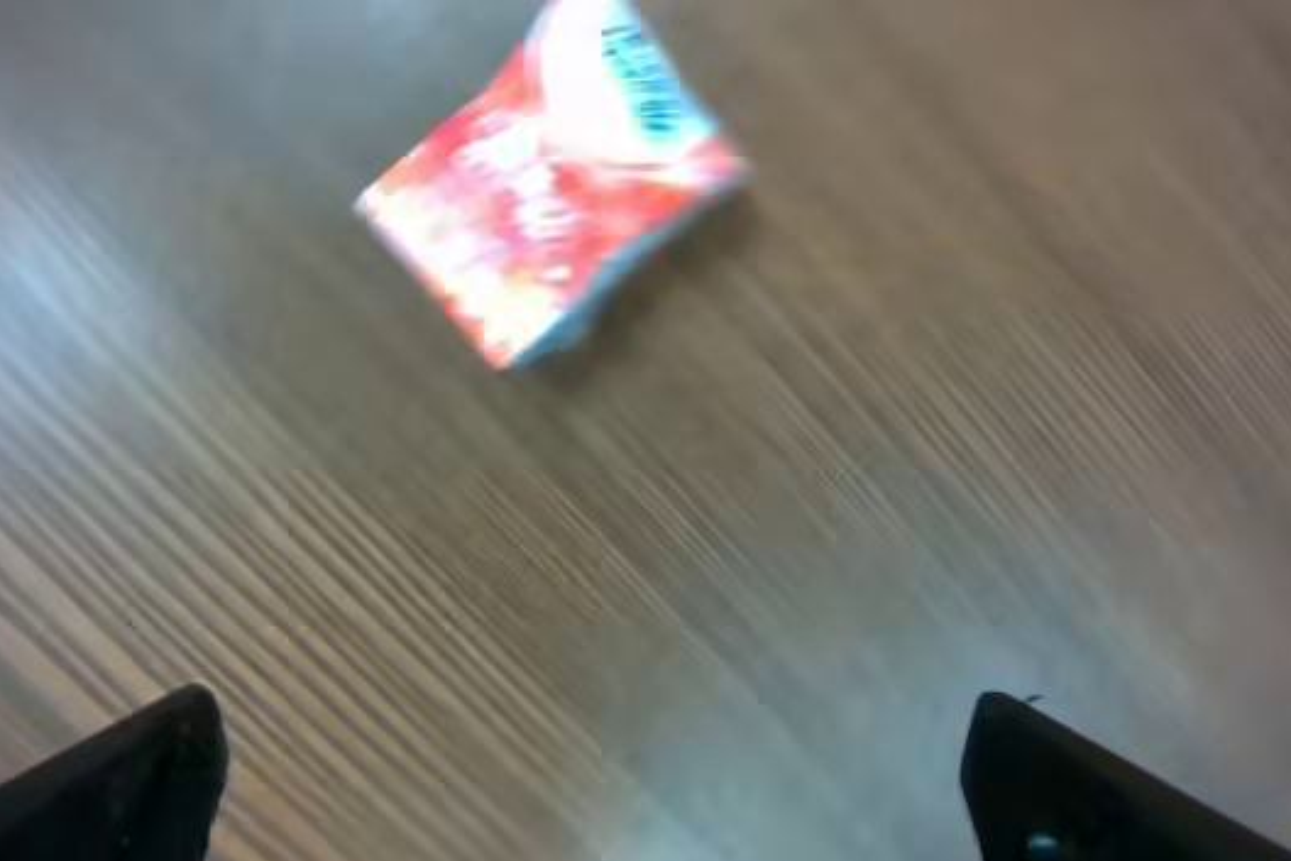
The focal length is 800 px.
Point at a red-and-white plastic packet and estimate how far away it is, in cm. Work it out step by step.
Position in the image: (583, 160)
Endpoints: (434, 294), (673, 66)
Apparent size = sqrt((673 - 434)^2 + (294 - 66)^2) = 330 px
Real size: about 7.1 cm
Depth = focal length * real size / apparent size = 800 * 7.1 / 330 = 17.2 cm
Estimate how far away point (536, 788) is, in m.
0.245
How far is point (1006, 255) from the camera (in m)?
0.198
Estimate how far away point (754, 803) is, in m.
0.239
